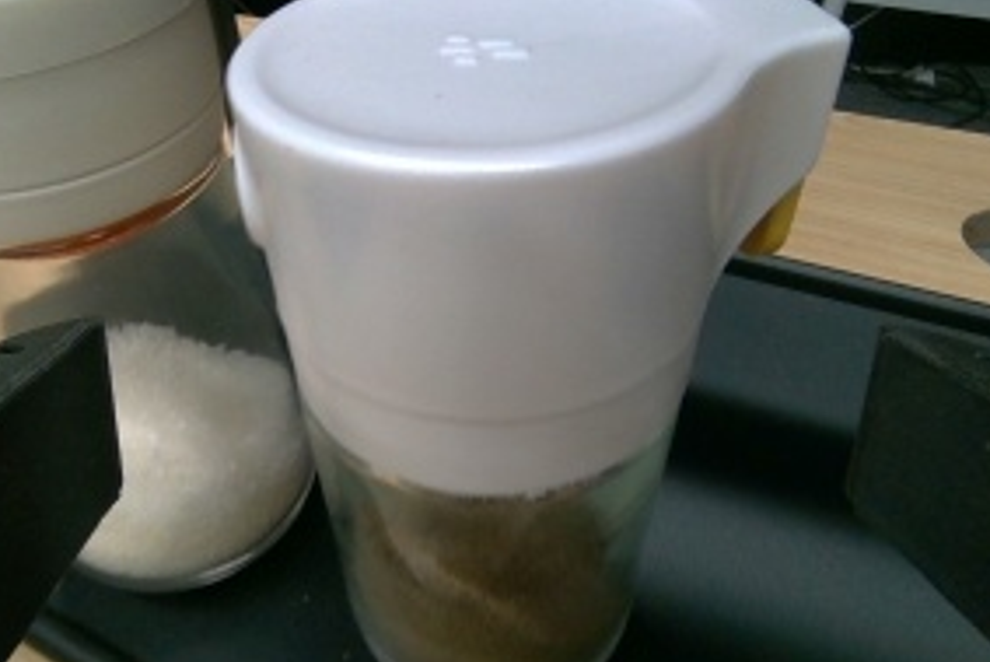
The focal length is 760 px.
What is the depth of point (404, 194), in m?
0.07
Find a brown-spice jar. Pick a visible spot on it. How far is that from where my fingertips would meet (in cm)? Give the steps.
Where the fingertips would meet: at (471, 334), depth ≈ 11.2 cm
Brown-spice jar: at (495, 327), depth ≈ 7.9 cm
Ahead = object depth - fingertip depth = 7.9 - 11.2 = -3.3 cm
Right of the fingertips ≈ 0.0 cm
Down from the fingertips ≈ -0.3 cm
Straight-line distance = √(ahead² + right² + down²) = √((-3.3)² + 0.0² + (-0.3)²) = 3.3 cm
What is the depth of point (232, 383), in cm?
15.2
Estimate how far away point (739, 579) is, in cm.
17.0
